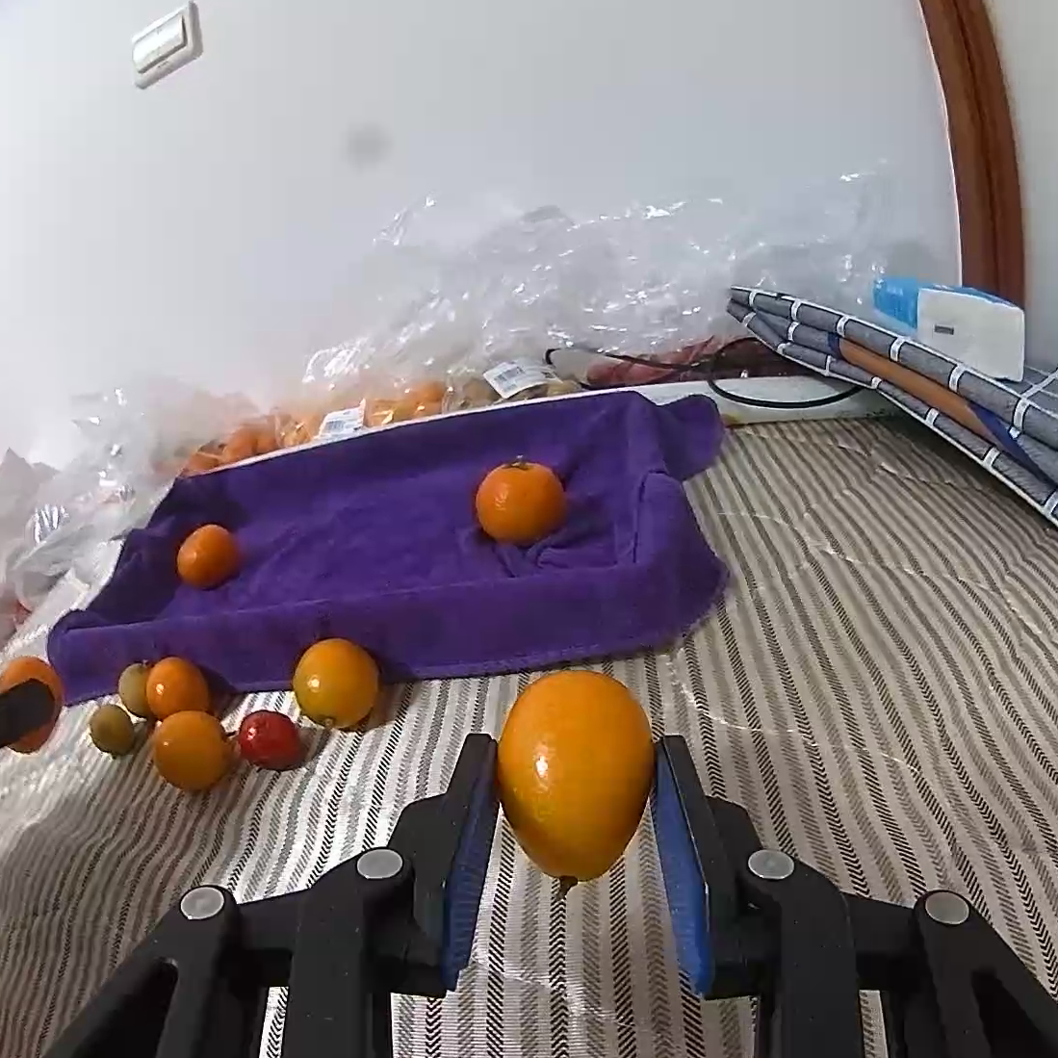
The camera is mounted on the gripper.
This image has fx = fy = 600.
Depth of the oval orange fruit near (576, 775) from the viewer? roughly 10.2 centimetres
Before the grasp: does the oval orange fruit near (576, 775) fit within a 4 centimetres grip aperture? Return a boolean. true
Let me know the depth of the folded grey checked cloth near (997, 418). roughly 24.0 centimetres
